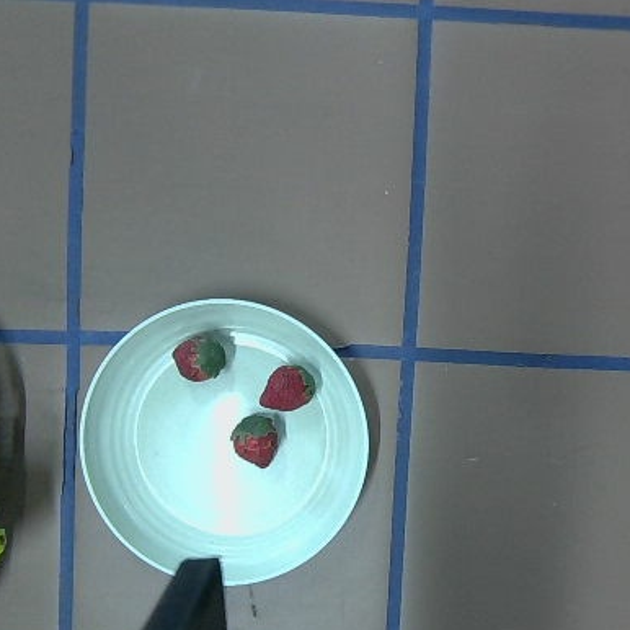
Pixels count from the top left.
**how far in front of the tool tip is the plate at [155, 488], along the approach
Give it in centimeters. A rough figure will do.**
Looking down the gripper's axis, the fingertips are behind the plate at [155, 488] by 37 cm.

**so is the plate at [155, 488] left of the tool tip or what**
Yes.

